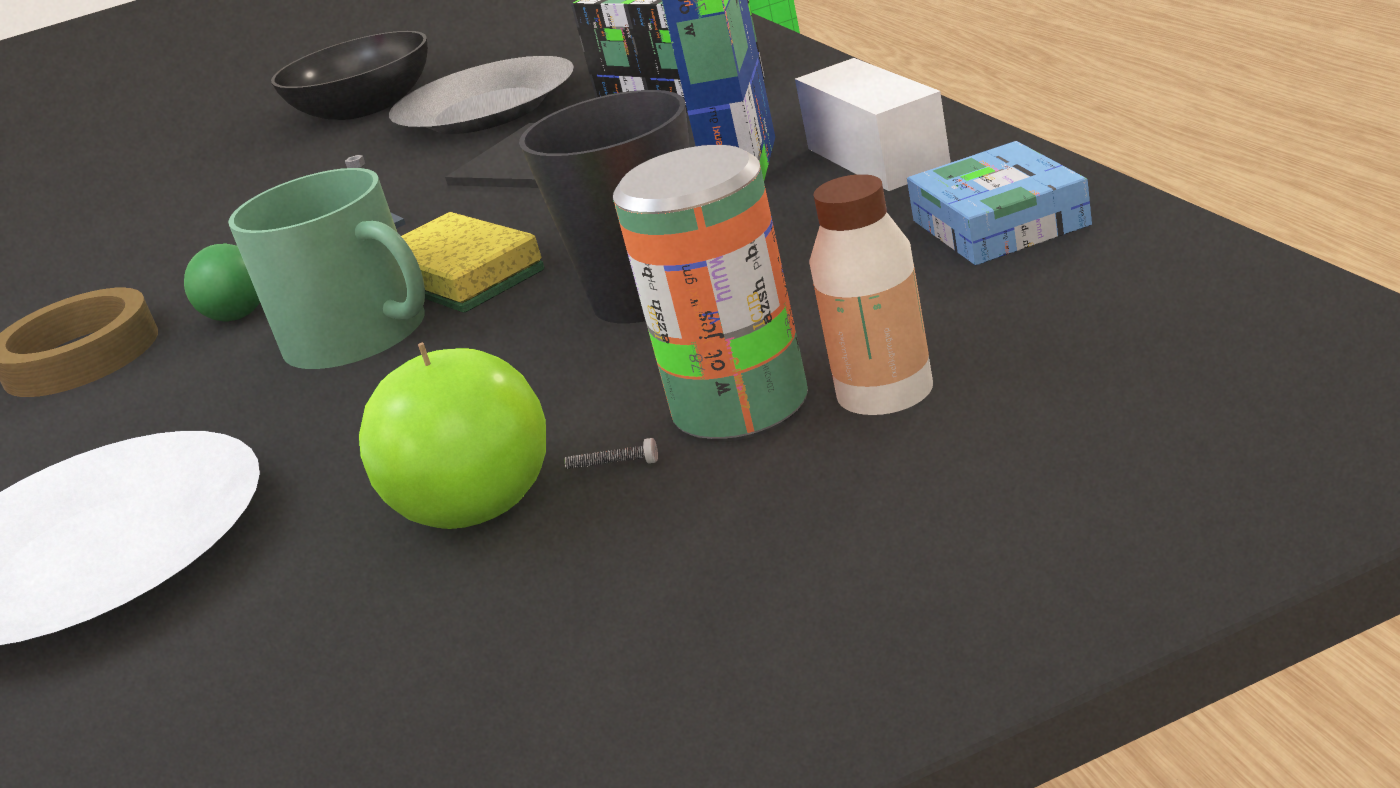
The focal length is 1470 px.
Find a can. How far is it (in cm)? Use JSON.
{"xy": [712, 291], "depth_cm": 63.3}
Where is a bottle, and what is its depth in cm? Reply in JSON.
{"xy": [868, 299], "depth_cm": 63.7}
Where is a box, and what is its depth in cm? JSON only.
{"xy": [999, 202], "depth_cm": 76.9}
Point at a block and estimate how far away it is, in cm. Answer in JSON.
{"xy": [873, 121], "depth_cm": 87.1}
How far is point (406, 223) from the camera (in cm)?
102.8
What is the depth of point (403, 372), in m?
0.638
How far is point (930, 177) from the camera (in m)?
0.819
